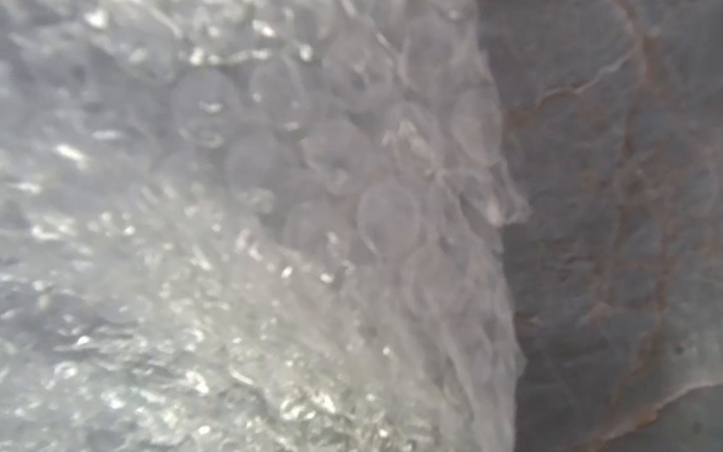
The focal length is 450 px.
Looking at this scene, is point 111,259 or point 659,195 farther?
point 111,259

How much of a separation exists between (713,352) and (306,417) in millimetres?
81

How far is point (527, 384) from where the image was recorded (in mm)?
84

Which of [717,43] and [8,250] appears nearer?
[717,43]

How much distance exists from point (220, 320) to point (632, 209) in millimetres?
79

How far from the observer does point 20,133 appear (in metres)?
0.092

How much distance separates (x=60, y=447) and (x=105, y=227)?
0.177 ft

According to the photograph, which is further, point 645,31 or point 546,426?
point 546,426

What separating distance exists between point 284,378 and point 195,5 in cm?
6.4

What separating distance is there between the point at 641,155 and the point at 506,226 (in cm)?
2.5

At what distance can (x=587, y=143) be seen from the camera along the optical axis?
2.72 inches

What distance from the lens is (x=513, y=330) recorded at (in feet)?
0.269

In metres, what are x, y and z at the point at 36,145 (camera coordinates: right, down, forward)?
(-0.052, -0.012, 0.091)

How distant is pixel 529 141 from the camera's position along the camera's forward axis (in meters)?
0.072

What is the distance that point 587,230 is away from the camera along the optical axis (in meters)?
0.072

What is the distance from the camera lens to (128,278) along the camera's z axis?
9.6cm

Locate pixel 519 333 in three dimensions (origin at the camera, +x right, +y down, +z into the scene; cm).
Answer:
(3.0, 1.9, 8.2)

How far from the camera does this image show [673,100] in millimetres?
63

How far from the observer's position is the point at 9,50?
0.088 m

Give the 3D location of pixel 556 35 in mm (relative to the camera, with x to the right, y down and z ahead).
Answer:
(31, -28, 67)
